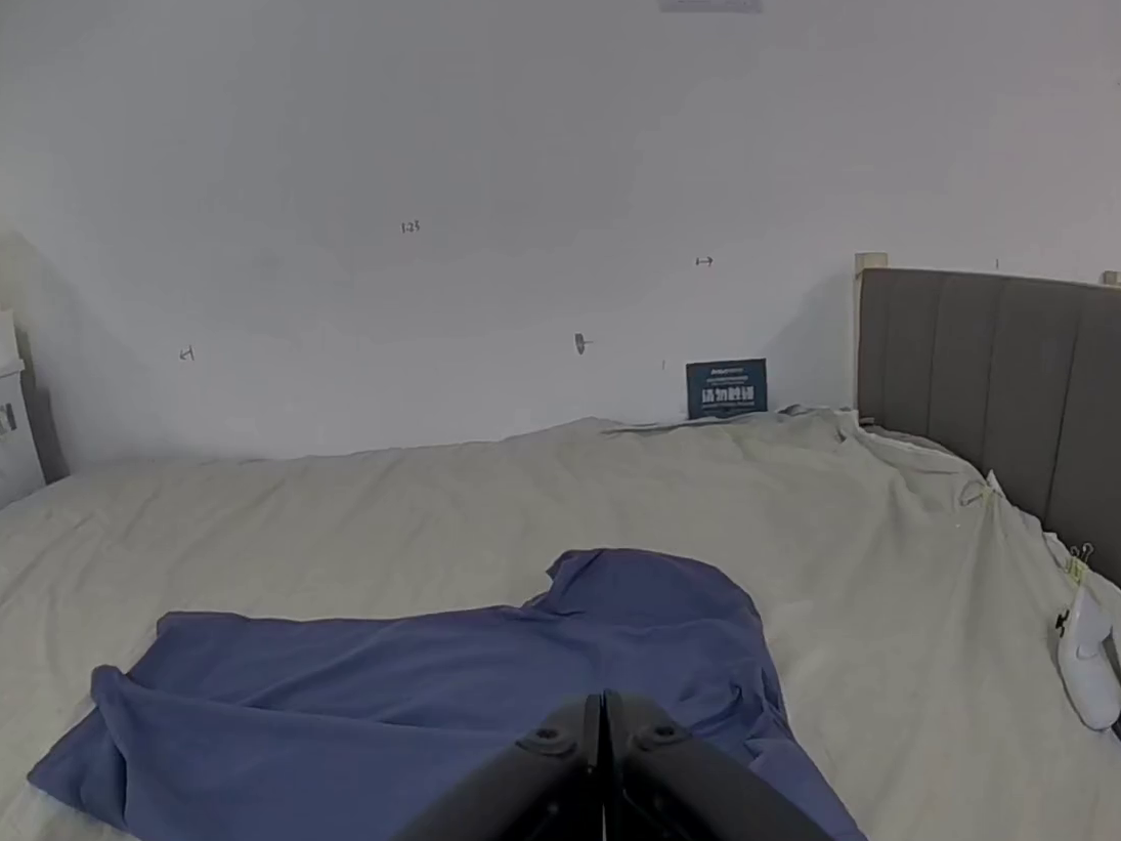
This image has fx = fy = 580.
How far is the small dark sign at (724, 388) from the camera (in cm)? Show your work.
True size ~ 17.6 cm
Opposite edges: (687, 391), (766, 385)
Size in pixels = sqrt((766 - 687)**2 + (391 - 385)**2) = 79 px
Distance = focal length * true size / size in pixels = 580 * 17.6 / 79 = 129.2 cm
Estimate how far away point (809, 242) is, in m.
1.15
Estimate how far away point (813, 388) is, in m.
1.25
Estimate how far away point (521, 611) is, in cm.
53.1
